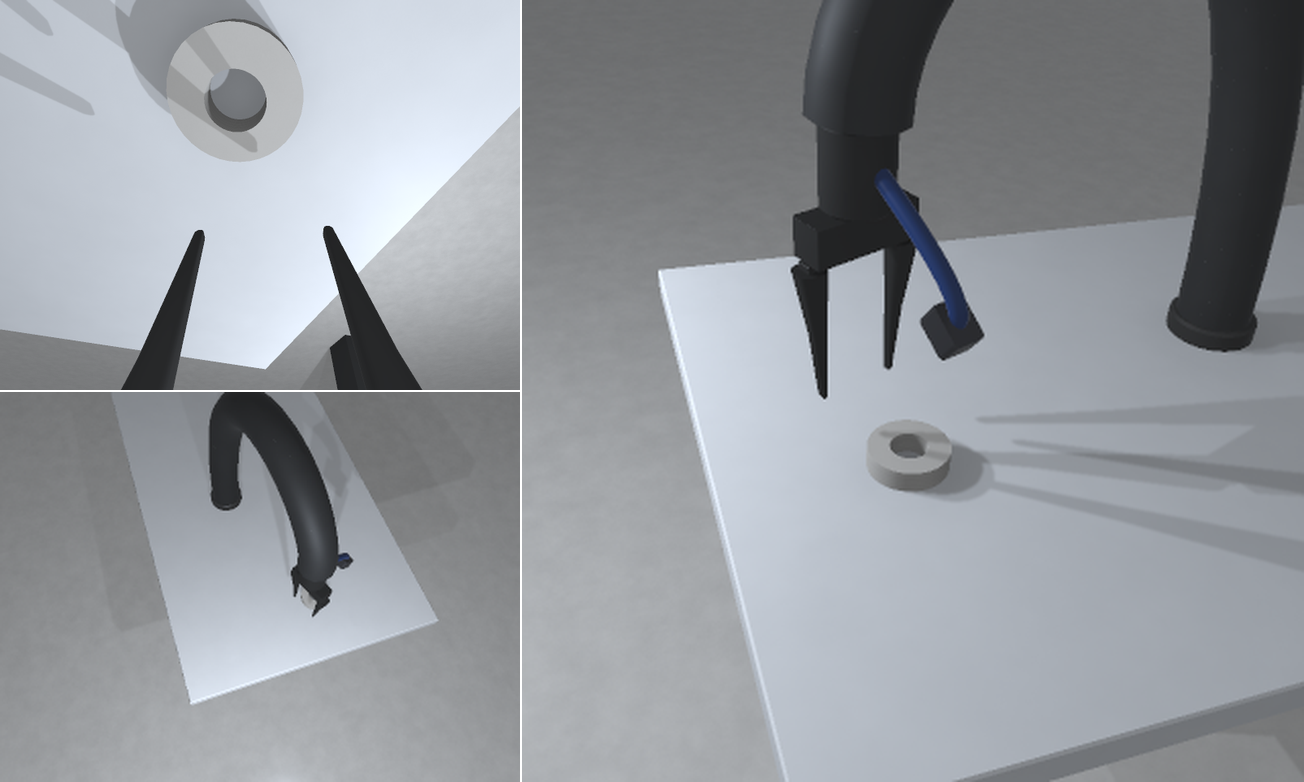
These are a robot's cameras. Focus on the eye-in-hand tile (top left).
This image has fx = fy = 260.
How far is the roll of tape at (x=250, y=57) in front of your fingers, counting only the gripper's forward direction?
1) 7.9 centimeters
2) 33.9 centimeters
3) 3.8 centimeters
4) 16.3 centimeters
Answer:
3) 3.8 centimeters
